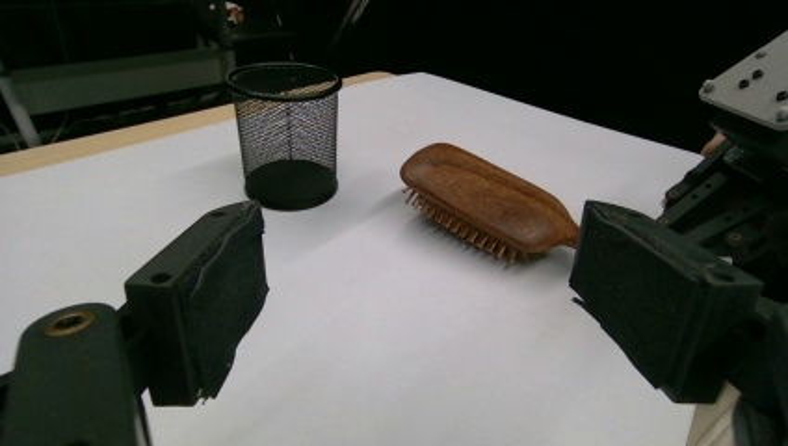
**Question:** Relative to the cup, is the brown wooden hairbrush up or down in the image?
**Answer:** Down

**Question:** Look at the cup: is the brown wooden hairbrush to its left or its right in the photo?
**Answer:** Right

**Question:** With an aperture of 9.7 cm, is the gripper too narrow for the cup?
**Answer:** No

